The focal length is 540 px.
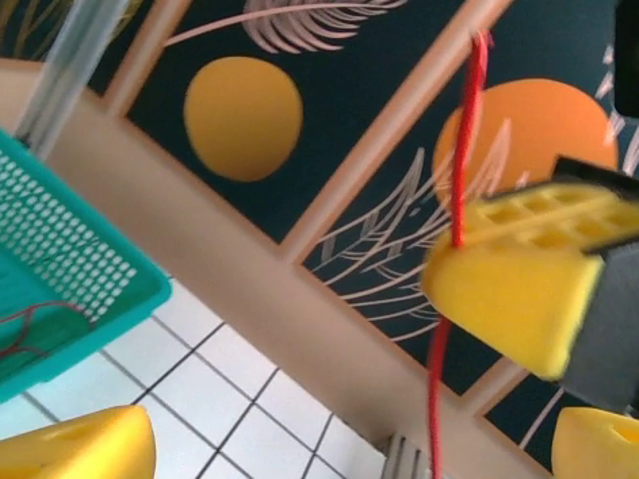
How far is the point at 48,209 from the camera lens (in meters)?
0.596

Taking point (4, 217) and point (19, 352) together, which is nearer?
point (19, 352)

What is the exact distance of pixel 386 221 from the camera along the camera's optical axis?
751 mm

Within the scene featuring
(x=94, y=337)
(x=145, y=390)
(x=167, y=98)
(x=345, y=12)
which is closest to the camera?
(x=94, y=337)

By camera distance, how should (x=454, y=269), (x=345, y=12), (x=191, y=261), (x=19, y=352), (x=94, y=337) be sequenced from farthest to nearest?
(x=191, y=261) > (x=345, y=12) > (x=19, y=352) > (x=94, y=337) > (x=454, y=269)

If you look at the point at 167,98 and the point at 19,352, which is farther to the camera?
the point at 167,98

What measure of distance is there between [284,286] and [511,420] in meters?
0.386

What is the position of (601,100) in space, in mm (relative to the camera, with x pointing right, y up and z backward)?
(346, 170, -636)

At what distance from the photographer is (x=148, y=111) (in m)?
0.809

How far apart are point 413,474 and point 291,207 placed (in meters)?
0.422

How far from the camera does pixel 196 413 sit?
0.609 meters

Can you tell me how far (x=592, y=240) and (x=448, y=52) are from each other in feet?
1.960

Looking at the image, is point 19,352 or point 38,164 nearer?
point 19,352

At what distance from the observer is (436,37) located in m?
0.672

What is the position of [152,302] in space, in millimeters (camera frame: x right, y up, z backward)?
(-165, -62, -539)

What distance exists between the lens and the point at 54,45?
77.8cm

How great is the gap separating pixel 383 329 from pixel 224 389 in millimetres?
252

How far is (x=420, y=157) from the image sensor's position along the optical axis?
716 millimetres

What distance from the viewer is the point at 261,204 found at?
796 millimetres

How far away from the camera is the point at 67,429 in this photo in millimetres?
83

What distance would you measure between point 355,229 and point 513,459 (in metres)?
0.415

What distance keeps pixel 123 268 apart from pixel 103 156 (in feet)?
1.084

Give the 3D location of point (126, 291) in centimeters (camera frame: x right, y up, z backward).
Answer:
(-20.7, -5.6, -58.5)
